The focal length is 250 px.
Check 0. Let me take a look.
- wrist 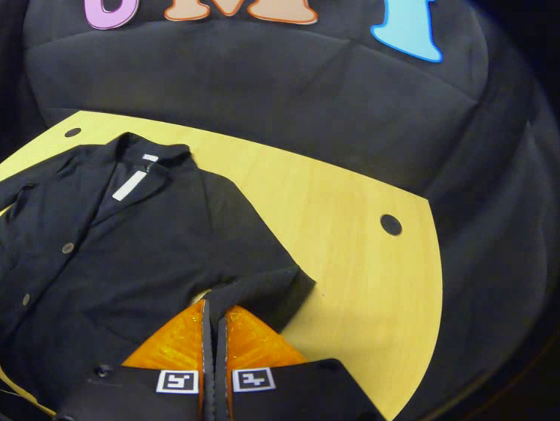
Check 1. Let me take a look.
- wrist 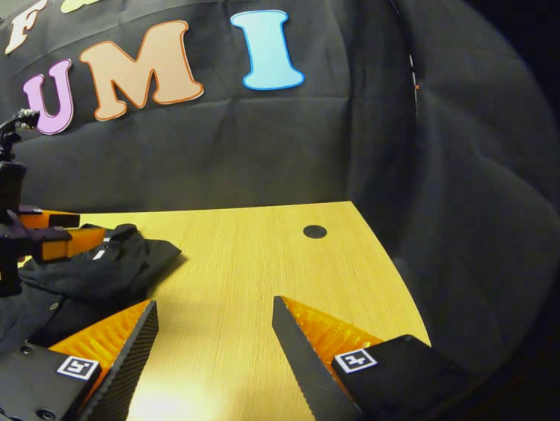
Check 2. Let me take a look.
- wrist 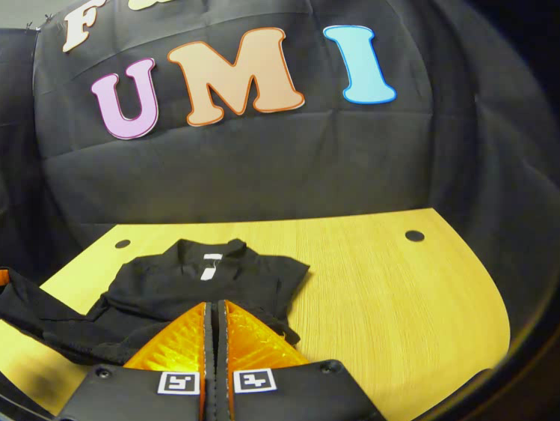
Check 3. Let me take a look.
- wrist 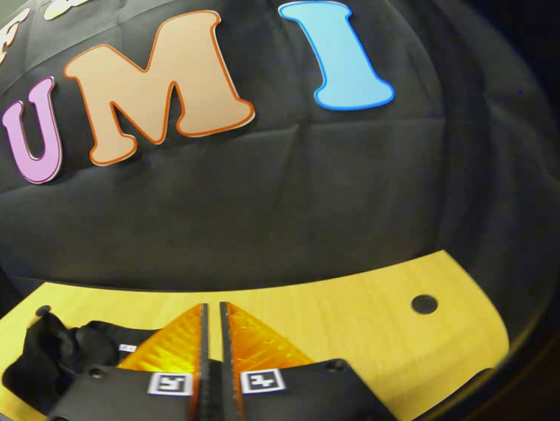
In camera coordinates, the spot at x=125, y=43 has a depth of 12.7 in.
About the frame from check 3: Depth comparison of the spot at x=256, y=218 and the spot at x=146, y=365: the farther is the spot at x=256, y=218.
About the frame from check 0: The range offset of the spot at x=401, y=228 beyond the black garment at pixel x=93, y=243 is 7.3 in.
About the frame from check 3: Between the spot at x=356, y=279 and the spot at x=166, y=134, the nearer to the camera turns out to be the spot at x=166, y=134.
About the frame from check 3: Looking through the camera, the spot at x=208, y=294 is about 18.3 in away.
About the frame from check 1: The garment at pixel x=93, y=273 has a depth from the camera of 13.9 in.
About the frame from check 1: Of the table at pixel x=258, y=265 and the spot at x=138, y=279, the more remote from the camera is the table at pixel x=258, y=265.
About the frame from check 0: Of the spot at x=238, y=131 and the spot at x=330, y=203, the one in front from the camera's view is the spot at x=330, y=203.
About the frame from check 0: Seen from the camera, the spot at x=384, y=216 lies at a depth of 19.0 in.
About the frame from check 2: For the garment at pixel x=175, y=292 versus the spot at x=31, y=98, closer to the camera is the garment at pixel x=175, y=292.
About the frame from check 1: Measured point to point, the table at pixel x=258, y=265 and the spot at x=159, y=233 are 11.0 in apart.
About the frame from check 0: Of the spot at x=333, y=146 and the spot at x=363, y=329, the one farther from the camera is the spot at x=333, y=146.
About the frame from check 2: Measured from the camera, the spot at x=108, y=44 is 21.7 in away.
